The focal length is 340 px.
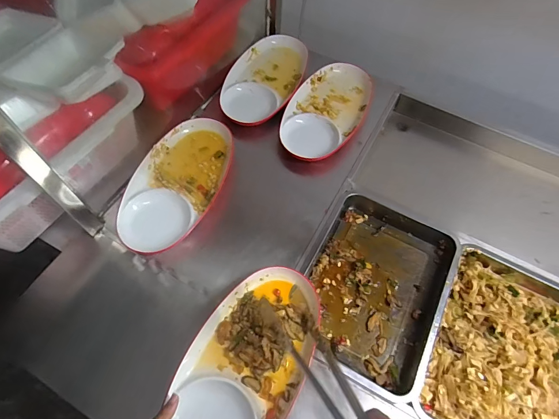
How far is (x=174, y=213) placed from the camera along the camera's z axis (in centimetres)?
68.3

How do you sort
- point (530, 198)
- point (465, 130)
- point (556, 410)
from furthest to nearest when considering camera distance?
point (465, 130) > point (530, 198) > point (556, 410)

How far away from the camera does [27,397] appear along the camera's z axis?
1.16m

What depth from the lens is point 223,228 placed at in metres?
0.71

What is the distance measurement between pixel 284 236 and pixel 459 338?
1.205ft

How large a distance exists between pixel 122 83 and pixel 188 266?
1.251ft

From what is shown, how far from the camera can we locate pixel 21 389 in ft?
3.82

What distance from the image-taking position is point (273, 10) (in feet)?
3.13

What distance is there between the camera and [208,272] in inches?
25.42

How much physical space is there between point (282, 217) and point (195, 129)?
30.3cm

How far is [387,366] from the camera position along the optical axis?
60.7cm

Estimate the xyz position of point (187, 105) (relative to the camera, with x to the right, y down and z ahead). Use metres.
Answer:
(-0.232, -0.262, 0.863)

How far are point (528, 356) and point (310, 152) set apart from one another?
57.0 centimetres

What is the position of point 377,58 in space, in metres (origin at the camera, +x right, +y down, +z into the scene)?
(0.421, -0.652, 1.475)

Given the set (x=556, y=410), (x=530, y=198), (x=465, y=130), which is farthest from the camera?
(x=465, y=130)

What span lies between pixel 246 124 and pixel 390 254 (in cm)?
45.1

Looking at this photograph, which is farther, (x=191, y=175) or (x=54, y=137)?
(x=191, y=175)

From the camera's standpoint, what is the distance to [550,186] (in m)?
0.83

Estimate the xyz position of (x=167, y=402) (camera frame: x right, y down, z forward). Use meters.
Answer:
(-0.159, 0.276, 0.489)

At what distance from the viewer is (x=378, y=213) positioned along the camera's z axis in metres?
0.76

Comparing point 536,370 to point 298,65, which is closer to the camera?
point 536,370

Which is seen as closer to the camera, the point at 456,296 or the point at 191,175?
the point at 456,296

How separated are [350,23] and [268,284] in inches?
48.74
